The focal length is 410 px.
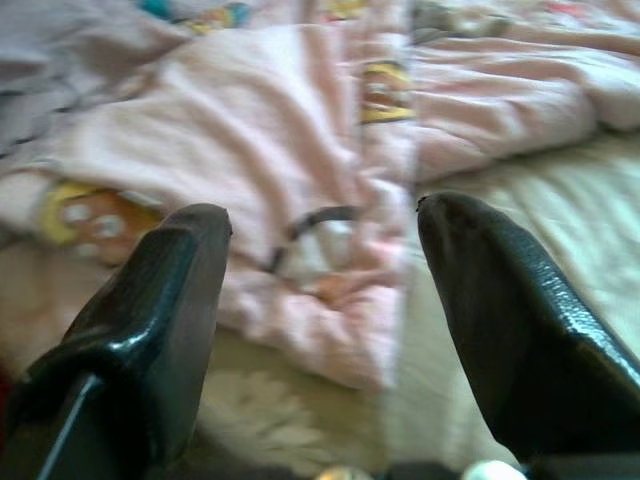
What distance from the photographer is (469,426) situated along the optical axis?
8.69 inches

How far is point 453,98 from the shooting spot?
348mm

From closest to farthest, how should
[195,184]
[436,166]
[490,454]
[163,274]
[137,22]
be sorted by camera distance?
[163,274]
[490,454]
[195,184]
[436,166]
[137,22]

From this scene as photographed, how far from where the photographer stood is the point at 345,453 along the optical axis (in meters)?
0.233

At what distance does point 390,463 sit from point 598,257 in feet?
0.693

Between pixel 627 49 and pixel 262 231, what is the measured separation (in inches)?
16.11

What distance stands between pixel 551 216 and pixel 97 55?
425 millimetres

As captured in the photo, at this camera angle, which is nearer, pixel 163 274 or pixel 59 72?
pixel 163 274

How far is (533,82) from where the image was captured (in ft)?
1.155

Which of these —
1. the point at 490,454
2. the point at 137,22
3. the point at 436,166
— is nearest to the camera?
the point at 490,454

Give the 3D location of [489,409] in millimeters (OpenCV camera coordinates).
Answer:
(31, 32, 72)

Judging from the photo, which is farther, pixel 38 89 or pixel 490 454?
pixel 38 89

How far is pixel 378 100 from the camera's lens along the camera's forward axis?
328mm

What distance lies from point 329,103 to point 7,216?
0.227 metres

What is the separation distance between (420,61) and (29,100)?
365 mm

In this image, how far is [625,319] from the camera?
0.258 meters

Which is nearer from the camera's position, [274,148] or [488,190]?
[274,148]

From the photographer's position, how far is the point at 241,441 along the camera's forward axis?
259 mm

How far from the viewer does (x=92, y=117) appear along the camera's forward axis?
27.7 centimetres

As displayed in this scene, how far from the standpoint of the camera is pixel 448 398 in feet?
0.756

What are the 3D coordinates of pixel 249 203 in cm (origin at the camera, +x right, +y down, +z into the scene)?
(-4.5, -2.1, 26.5)

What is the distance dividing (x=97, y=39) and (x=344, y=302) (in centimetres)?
33.7

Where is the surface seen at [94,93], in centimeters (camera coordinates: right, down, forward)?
(-20.7, -13.1, 37.0)
